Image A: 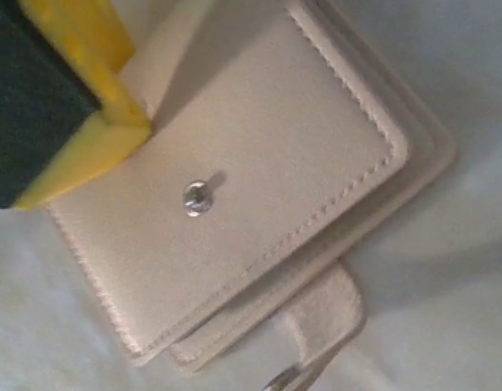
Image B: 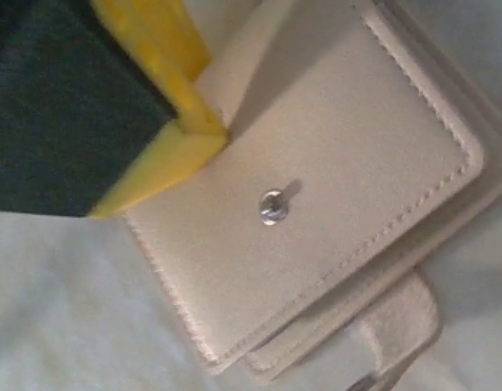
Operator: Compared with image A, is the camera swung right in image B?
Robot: no
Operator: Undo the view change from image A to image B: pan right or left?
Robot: right
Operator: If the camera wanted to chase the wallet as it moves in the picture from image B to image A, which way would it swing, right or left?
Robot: left
